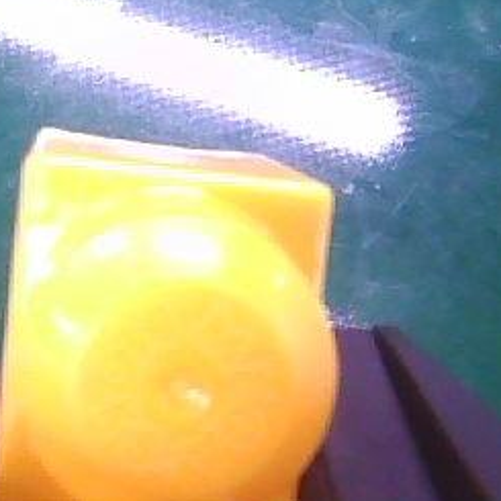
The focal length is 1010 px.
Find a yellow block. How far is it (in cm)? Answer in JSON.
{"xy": [170, 369], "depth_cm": 8.6}
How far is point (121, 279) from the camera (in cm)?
8.9
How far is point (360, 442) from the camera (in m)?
0.100
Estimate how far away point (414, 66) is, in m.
0.436
